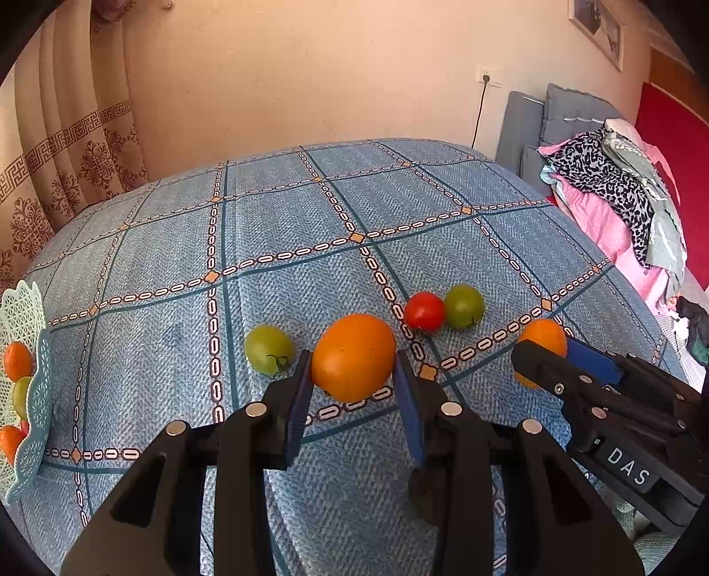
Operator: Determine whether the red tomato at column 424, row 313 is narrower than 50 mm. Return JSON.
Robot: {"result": true}
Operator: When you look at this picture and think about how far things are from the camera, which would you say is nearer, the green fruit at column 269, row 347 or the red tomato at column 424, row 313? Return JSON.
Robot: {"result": "green fruit"}
